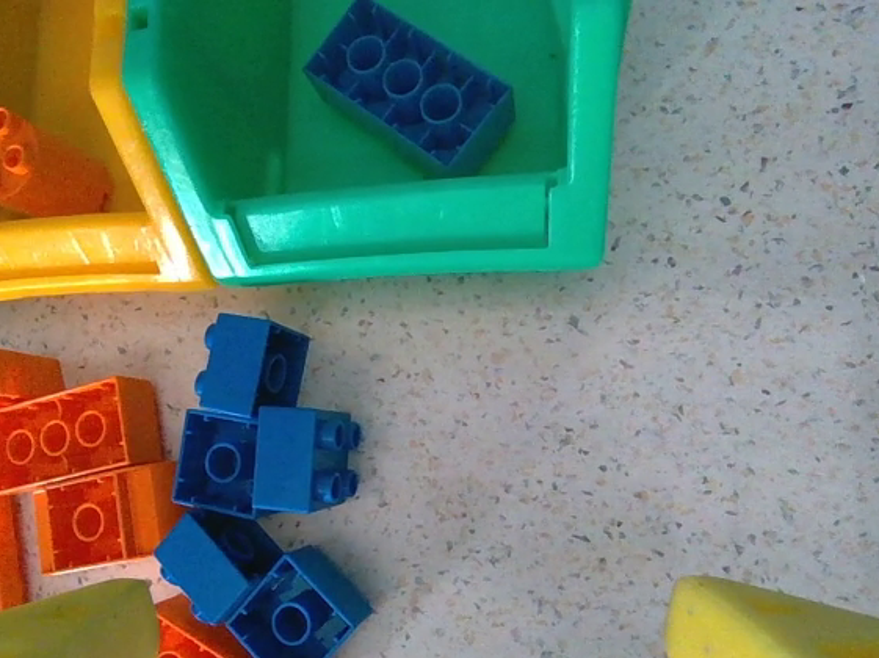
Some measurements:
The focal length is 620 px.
> If you walked around to the far side and faced the camera, would the blue brick located at 257,359 be on your left or right relative to the blue lego located at 400,82?
right
> Sweeping the gripper from the image's right edge toward its left edge, which object does it meet first, the blue lego located at 400,82 or the blue brick located at 257,359?
the blue lego
> If air were blown at the yellow bin located at 44,58 from the outside inward toward the photo's middle, which way would the yellow bin located at 44,58 be pushed, right or left?
right
